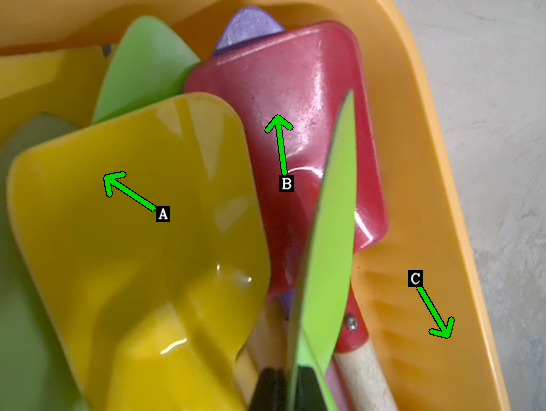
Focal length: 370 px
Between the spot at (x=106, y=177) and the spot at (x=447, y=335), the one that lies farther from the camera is the spot at (x=447, y=335).
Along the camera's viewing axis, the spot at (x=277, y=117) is 5 inches out.
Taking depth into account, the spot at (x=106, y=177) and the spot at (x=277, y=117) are 2 inches apart.
